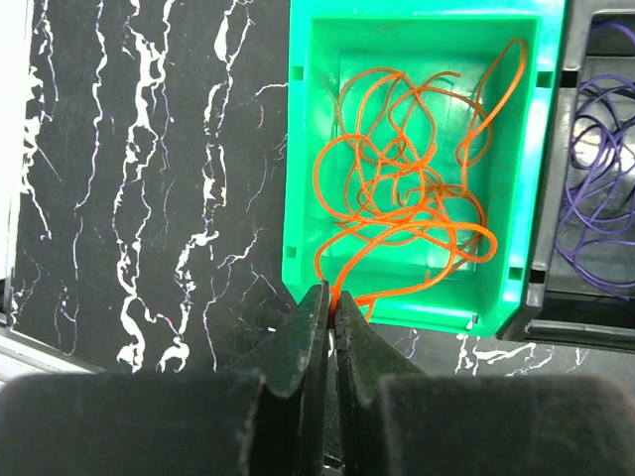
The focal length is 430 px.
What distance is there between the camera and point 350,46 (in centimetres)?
23.7

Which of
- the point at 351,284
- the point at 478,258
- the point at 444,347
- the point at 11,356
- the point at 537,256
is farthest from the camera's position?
the point at 11,356

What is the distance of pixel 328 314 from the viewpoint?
11.5 centimetres

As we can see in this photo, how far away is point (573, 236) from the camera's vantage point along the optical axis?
10.26 inches

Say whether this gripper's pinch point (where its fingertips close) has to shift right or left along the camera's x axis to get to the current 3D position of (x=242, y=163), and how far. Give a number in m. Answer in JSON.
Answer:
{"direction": "left", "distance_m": 0.057}

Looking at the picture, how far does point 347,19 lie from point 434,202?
126mm

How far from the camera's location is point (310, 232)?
0.234m

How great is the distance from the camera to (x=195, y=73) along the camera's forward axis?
30.1 cm

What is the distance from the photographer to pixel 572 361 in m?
0.280

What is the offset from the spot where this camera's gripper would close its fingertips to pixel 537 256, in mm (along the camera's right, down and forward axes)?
(98, -11, 46)

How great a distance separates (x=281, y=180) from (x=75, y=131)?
0.546ft

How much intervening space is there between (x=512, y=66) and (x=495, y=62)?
0.098 ft

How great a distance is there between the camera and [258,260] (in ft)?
1.049

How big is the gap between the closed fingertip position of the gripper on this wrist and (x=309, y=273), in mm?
90

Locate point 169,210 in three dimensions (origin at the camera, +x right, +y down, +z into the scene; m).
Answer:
(-0.111, -0.020, 0.329)

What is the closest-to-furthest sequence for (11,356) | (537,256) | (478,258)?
1. (537,256)
2. (478,258)
3. (11,356)

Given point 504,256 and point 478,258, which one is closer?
point 504,256

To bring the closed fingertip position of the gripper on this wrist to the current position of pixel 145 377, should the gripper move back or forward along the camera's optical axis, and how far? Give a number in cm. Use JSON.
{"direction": "back", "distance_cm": 11.5}

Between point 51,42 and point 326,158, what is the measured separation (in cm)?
23.2

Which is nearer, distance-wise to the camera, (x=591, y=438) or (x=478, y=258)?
(x=591, y=438)

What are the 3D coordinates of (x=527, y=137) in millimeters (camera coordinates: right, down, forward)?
(94, -45, 188)

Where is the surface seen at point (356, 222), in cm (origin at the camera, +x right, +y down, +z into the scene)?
(2.6, -1.0, 28.0)

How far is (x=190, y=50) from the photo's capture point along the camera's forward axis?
0.298m

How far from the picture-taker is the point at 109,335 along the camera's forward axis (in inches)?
14.51

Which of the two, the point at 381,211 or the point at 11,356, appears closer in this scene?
the point at 381,211

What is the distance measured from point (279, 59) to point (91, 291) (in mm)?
242

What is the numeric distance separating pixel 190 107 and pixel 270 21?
81mm
